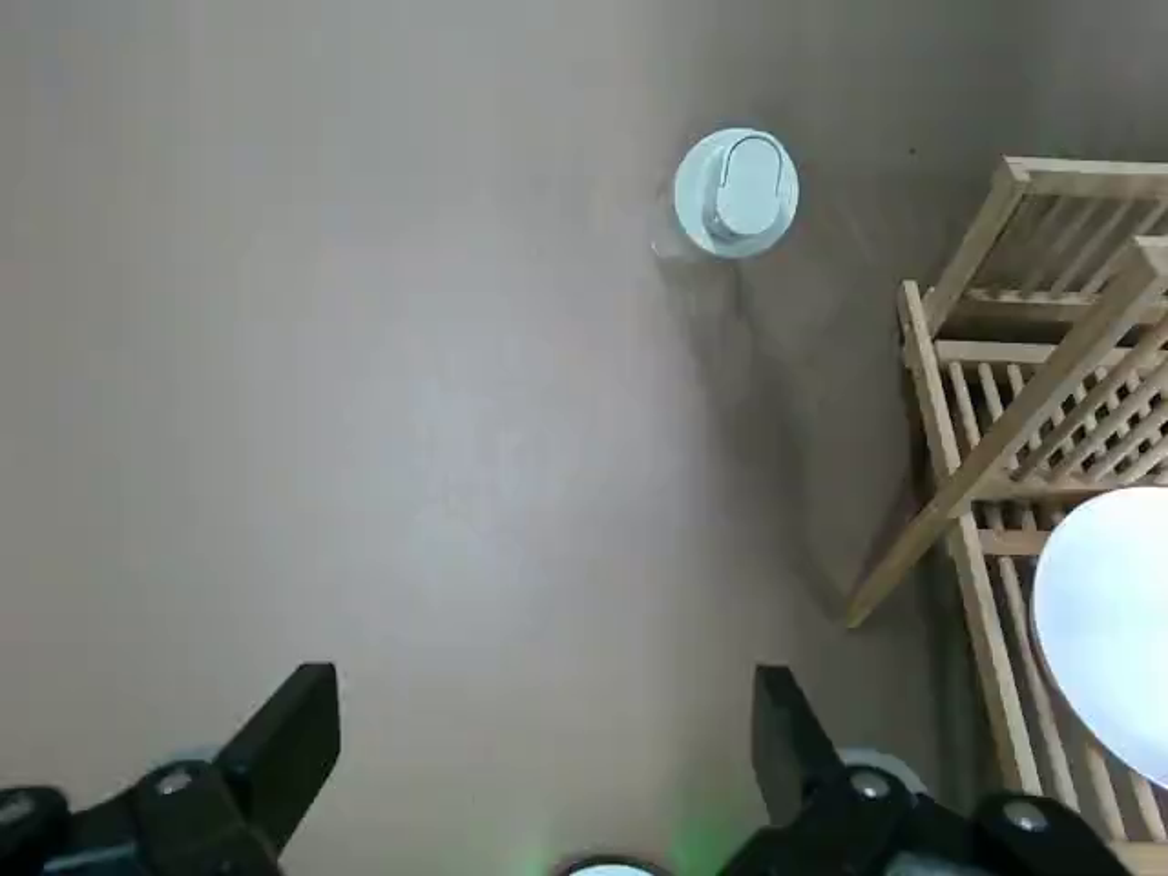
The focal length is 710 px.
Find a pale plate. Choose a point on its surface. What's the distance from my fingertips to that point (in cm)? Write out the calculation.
Where the fingertips would meet: pixel (549, 677), depth: about 15.6 cm
Pale plate: pixel (1114, 614), depth: about 44.6 cm
Forward = object depth - fingertip depth = 44.6 - 15.6 = 29.0 cm
Right of the fingertips: about 34.3 cm
Down from the fingertips: about 5.5 cm
Distance = sqrt(forward^2 + right^2 + down^2) = sqrt(29.0^2 + 34.3^2 + 5.5^2) = 45.3 cm
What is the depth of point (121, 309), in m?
0.584
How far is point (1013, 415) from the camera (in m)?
0.394
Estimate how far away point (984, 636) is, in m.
0.442
